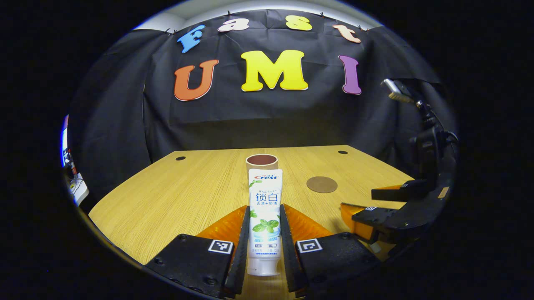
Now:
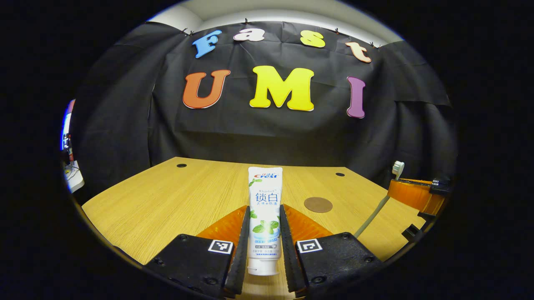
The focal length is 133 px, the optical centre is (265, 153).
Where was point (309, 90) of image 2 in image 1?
[301, 70]
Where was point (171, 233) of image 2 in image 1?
[170, 225]
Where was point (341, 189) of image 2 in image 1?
[345, 167]
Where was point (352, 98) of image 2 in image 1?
[346, 75]
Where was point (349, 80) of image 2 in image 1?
[341, 58]
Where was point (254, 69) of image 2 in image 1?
[242, 55]
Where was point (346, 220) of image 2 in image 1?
[353, 200]
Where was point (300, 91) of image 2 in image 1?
[292, 72]
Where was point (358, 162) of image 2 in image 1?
[360, 138]
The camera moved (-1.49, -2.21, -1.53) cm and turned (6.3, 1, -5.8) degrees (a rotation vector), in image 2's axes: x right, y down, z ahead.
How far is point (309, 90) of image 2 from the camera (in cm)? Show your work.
In image 1: (301, 70)
Lens distortion: too large to triangulate
Depth by eye ≈ 60.4 cm
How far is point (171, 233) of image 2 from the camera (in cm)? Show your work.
In image 1: (170, 225)
Lens distortion: too large to triangulate
Depth by eye ≈ 16.9 cm
